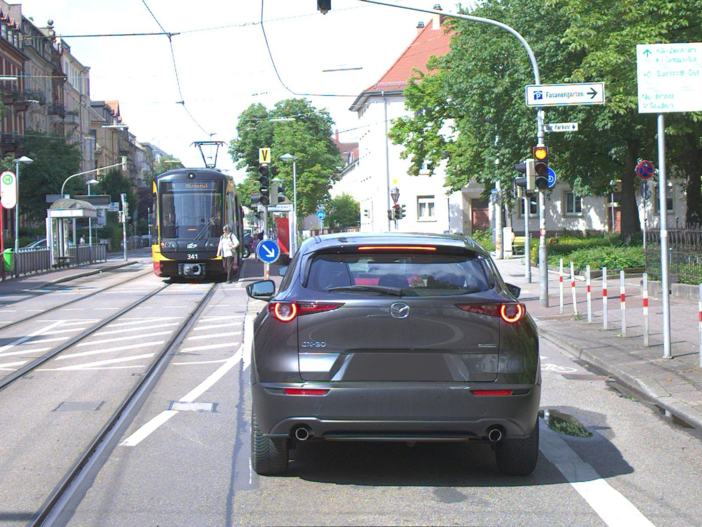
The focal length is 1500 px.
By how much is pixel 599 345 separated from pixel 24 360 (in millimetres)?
7319

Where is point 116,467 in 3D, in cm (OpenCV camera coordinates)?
(-153, 132, 983)

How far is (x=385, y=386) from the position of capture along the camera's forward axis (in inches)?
345

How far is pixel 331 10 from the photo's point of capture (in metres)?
28.3

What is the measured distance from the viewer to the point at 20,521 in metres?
7.98

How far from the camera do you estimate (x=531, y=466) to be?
30.0 feet

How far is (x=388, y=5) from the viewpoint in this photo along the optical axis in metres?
28.6

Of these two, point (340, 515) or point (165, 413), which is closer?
point (340, 515)

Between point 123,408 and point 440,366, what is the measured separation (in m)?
4.95

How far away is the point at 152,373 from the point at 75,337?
252 inches

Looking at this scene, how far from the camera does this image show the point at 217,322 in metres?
24.9

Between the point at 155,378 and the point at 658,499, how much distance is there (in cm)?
769

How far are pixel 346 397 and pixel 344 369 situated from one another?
0.53ft

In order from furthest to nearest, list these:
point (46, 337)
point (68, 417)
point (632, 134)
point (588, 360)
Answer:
point (632, 134), point (46, 337), point (588, 360), point (68, 417)

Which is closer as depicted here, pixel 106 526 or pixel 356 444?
pixel 106 526

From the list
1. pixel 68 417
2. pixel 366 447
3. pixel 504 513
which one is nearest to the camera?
pixel 504 513

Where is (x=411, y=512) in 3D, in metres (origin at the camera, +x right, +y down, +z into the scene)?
(0.34, 1.38, 8.37)

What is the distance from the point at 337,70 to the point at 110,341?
4333cm

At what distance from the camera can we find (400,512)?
839 cm

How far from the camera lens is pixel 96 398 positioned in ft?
45.5

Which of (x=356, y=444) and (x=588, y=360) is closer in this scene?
(x=356, y=444)

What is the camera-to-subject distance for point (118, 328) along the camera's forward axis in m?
24.1

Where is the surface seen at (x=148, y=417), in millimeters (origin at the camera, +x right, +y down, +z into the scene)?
(-1654, 1246, 12294)
